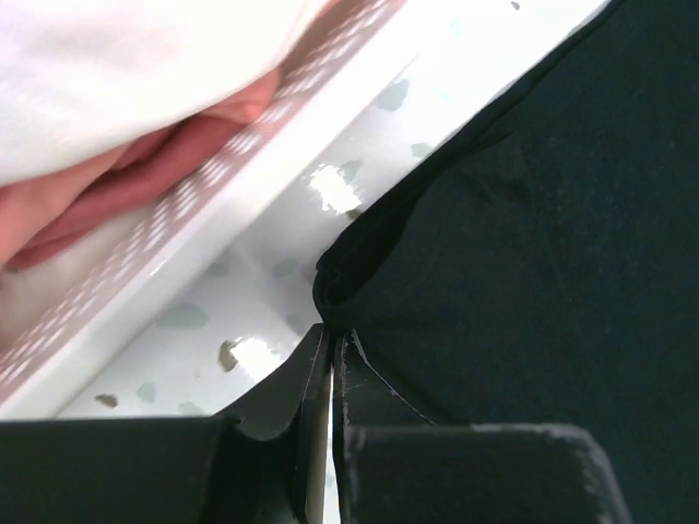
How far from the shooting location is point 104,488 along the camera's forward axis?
0.030 meters

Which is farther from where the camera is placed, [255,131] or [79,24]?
[255,131]

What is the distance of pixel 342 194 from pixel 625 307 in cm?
16.4

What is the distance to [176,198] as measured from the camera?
13.3 cm

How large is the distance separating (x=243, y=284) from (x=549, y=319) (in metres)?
0.151

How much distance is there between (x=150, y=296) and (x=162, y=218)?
0.132ft

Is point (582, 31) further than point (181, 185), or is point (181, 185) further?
point (582, 31)

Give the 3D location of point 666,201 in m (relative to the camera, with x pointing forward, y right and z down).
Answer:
(0.220, 0.162, -0.034)

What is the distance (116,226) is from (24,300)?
0.043 metres

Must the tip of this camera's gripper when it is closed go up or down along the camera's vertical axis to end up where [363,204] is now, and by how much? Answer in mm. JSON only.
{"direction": "up", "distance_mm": 51}

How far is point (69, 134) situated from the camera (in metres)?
0.097

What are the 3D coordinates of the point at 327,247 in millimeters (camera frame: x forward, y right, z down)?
(185, -13, -8)

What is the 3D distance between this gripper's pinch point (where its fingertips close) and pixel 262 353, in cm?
5.2

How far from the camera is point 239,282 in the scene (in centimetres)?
17.8

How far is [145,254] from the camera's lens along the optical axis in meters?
0.102

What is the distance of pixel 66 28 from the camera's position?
89mm

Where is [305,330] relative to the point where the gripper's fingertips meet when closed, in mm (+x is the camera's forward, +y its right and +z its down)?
(41, -15, 4)

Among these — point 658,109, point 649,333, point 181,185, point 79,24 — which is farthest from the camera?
point 649,333

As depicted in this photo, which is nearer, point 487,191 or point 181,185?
point 181,185

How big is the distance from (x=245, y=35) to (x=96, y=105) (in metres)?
0.040

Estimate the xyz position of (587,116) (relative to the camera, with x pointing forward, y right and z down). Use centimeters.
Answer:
(20.1, 11.0, -7.1)

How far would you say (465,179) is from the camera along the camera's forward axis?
0.194 meters

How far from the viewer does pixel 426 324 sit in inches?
7.76

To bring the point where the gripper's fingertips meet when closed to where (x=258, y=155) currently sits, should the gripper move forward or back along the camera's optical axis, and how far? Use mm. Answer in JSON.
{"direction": "back", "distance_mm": 56}

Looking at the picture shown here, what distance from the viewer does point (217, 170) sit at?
11.4 centimetres

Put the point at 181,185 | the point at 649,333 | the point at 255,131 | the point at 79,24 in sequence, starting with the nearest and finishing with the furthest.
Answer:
the point at 79,24 → the point at 255,131 → the point at 181,185 → the point at 649,333
